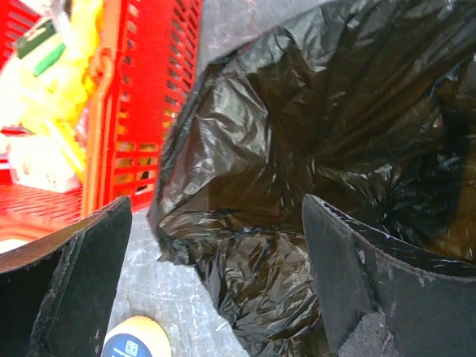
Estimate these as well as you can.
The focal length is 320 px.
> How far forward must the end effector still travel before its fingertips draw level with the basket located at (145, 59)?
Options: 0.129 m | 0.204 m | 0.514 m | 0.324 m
0.204 m
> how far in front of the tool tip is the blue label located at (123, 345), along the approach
0.015 m.
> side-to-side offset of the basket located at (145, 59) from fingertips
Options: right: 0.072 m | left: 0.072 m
left: 0.072 m
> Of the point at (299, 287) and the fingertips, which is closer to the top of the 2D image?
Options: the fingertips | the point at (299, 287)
the fingertips
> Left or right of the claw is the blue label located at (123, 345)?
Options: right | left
left
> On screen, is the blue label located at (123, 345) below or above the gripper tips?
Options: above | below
below
